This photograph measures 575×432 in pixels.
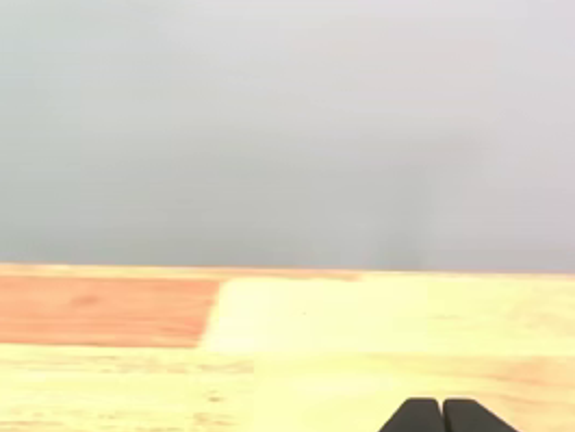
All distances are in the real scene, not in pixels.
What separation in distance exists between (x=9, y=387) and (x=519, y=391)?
249 millimetres

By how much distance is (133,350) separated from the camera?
17.92 inches

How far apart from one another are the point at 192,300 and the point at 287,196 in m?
0.591

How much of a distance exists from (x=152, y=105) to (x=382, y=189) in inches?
11.62

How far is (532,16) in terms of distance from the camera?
0.959 metres

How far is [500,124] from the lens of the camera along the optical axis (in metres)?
1.011

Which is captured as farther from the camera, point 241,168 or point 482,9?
point 241,168

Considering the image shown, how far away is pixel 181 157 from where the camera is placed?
1082mm

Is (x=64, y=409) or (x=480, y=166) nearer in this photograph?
(x=64, y=409)

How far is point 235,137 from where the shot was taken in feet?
3.483

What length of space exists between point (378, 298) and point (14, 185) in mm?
751

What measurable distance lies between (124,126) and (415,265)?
15.75 inches

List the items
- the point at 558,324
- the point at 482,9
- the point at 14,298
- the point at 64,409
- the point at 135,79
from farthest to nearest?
the point at 135,79, the point at 482,9, the point at 14,298, the point at 558,324, the point at 64,409

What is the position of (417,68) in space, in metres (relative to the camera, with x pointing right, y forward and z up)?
(0.152, 0.999, 0.170)

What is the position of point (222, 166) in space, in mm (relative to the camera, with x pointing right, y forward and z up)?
(-78, 1079, 60)

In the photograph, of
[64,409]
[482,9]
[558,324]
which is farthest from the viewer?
[482,9]

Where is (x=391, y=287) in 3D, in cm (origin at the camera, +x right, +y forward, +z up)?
(6.2, 50.4, -4.3)

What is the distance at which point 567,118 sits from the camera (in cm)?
99.6

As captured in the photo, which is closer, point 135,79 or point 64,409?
point 64,409

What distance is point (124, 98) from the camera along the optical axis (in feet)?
3.480

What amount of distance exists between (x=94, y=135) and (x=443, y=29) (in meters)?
0.440

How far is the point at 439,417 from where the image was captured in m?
0.096

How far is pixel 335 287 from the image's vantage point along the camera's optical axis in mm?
507
